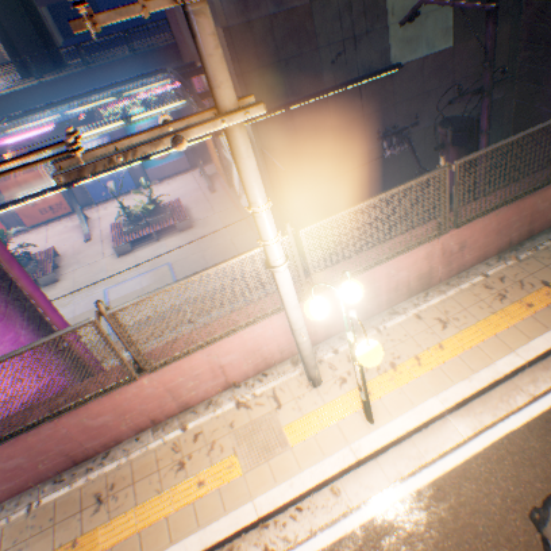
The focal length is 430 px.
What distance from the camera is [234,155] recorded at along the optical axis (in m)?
4.14

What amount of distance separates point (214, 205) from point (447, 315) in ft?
62.8

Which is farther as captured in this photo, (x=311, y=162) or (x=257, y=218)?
(x=311, y=162)

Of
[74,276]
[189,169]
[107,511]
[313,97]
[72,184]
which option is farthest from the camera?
[189,169]

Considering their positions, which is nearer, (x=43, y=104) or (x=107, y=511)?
(x=107, y=511)

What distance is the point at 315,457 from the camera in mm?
5646

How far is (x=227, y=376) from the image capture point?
6650 millimetres

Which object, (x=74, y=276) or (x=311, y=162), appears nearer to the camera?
(x=311, y=162)

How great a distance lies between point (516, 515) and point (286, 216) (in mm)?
15272

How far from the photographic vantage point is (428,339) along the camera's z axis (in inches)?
257

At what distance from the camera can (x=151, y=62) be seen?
24675 mm

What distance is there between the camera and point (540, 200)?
7.10 meters

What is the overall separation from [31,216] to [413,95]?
22.5m

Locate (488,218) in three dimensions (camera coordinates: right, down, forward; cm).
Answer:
(356, -96, 686)

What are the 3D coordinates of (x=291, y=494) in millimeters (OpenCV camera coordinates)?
(218, 2694, 5376)

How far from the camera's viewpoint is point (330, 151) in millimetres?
17848

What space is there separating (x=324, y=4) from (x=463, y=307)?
12.7 metres

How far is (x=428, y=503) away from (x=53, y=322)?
6.65 m

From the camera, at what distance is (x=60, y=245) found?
991 inches

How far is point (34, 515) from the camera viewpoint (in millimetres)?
6156

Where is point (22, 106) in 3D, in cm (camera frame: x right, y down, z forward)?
(-1308, -890, 2388)

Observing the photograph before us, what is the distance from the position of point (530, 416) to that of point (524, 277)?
99.3 inches

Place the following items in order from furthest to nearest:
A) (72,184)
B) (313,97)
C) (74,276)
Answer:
1. (74,276)
2. (313,97)
3. (72,184)
